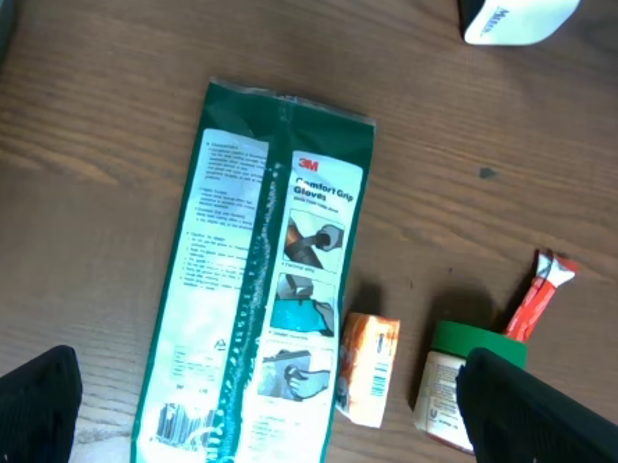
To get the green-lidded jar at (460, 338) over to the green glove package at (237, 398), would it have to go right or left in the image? Left
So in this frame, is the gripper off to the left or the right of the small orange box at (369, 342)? Left
